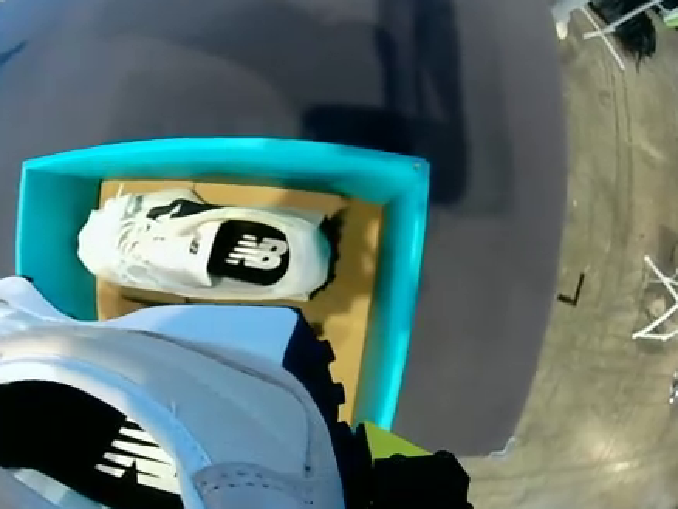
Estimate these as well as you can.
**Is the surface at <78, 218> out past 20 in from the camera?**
no

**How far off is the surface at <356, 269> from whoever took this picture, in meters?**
around 0.346 m

